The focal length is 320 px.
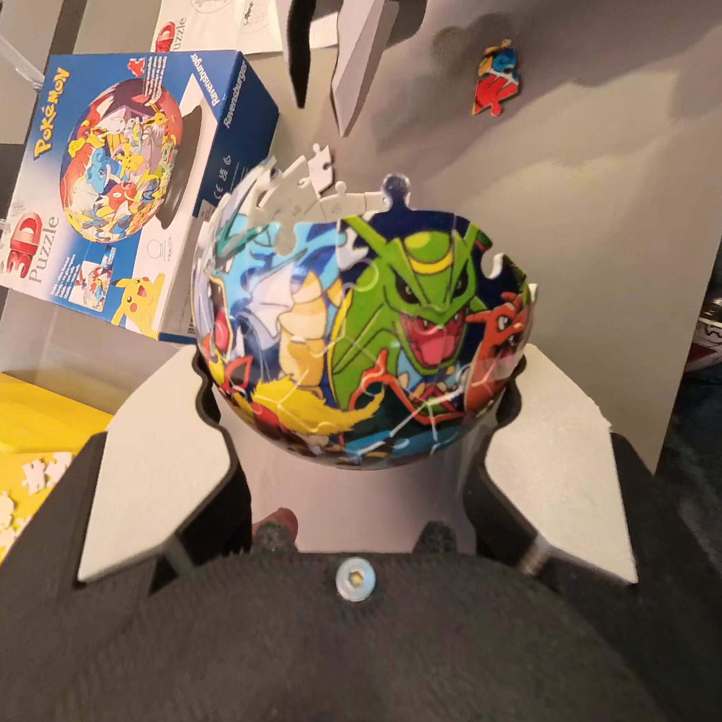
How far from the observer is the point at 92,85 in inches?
9.31

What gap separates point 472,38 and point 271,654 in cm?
29.9

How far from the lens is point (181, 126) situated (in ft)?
0.68

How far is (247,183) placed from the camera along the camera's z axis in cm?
7.9

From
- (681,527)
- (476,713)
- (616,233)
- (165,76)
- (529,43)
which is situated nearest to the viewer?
(476,713)

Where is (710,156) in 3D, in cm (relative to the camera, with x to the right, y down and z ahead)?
(17.1, -10.0, 15.6)

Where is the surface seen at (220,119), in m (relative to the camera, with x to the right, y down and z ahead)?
(-0.089, -0.154, 0.199)

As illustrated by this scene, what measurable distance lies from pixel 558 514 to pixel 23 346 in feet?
1.55

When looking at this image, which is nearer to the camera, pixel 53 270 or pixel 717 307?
pixel 717 307

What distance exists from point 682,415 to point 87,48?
621mm

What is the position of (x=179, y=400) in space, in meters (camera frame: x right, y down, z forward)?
(-0.051, 0.011, 0.089)

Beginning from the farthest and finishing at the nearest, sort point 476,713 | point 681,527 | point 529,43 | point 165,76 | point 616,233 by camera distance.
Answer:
1. point 165,76
2. point 529,43
3. point 616,233
4. point 681,527
5. point 476,713

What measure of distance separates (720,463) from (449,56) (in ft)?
0.95

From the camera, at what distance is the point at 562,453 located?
0.244ft

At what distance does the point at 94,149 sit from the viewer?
231 mm

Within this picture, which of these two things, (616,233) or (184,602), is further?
(616,233)

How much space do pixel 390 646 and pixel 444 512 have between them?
0.15 m

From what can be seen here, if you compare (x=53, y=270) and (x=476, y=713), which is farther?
(x=53, y=270)

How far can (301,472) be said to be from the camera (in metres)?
0.21

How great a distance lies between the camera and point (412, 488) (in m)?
0.19

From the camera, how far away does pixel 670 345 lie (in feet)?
0.51

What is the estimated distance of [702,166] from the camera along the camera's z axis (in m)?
0.16

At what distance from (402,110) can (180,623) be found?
0.880 feet
